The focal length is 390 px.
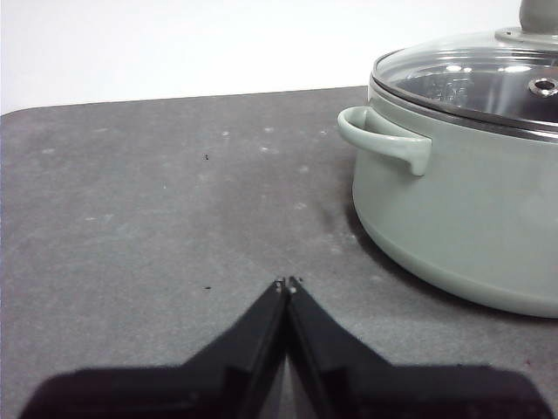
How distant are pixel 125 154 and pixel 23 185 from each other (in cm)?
12.2

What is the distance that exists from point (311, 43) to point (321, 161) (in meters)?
0.351

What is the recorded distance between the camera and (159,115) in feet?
2.162

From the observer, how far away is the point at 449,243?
0.832 feet

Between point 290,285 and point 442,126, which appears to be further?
point 442,126

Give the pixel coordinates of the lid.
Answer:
(475, 78)

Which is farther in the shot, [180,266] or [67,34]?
[67,34]

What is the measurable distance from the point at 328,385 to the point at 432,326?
23.0cm

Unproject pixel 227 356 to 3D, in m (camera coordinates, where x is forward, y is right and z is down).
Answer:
(0.082, -0.012, 0.030)

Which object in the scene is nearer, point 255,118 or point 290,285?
point 290,285

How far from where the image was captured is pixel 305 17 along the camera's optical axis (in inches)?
28.15

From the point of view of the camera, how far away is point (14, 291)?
30.8 centimetres

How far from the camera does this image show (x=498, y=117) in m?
0.211

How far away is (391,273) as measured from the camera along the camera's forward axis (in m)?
0.318

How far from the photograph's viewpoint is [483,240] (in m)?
0.238

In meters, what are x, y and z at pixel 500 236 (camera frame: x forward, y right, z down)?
(0.231, 0.125, 0.016)

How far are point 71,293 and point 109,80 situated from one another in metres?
0.523

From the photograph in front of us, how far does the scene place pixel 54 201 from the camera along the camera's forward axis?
423 mm
